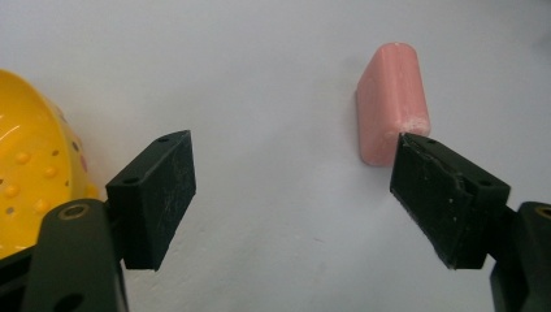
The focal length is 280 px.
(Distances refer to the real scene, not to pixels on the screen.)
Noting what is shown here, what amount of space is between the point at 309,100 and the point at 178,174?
6.34 inches

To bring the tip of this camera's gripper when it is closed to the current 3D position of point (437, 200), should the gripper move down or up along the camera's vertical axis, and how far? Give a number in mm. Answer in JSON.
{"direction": "down", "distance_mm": 18}

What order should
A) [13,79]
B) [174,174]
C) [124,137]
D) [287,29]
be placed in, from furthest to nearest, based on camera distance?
1. [287,29]
2. [124,137]
3. [13,79]
4. [174,174]

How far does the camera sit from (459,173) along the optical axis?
0.076 metres

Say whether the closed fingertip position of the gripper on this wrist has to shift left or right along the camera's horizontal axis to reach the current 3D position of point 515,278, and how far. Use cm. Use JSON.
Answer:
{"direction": "right", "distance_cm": 5.0}

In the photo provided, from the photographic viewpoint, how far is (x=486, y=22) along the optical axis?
0.961ft

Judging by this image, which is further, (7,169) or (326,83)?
(326,83)

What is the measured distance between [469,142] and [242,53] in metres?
0.205

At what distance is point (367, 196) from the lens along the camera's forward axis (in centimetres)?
20.3

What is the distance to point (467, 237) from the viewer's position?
0.074 m

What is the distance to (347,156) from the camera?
0.216 metres

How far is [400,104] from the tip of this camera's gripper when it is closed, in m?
0.102

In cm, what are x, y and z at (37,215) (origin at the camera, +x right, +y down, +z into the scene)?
(-13.8, 3.4, 16.1)

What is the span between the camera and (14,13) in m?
0.243

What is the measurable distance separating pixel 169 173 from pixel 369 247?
0.150m

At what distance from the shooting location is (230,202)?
19.5cm

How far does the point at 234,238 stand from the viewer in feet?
0.608

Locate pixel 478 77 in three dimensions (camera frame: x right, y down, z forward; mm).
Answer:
(188, -73, 259)

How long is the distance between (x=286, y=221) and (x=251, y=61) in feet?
0.462

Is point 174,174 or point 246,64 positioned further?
point 246,64

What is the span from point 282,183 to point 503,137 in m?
0.191

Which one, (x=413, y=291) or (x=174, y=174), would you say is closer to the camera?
(x=174, y=174)

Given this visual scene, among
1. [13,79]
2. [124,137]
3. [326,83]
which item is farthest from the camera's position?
[326,83]

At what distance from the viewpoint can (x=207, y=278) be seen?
0.175 m

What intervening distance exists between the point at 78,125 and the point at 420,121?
0.238 metres

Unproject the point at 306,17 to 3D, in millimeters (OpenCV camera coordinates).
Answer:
(29, -135, 273)

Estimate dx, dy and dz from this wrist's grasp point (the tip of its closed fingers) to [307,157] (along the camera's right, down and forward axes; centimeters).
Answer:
(1.9, 0.6, 10.5)
